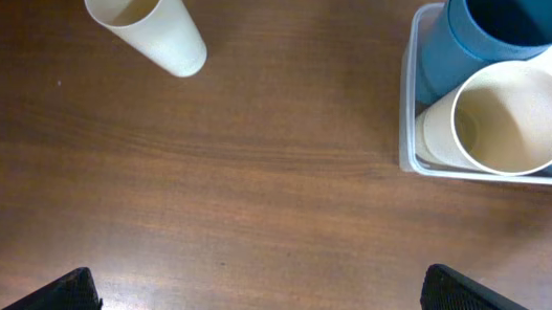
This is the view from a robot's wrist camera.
In the camera view, which way is the blue cup seen at column 510, row 15 from the container seen at column 413, row 107: left or right?
right
Is the blue cup seen at column 510, row 15 down or up from the container seen at column 413, row 107, going by the image?
up
do the fingertips undershoot the container seen at column 413, row 107 when the gripper goes 65 cm forward?
no
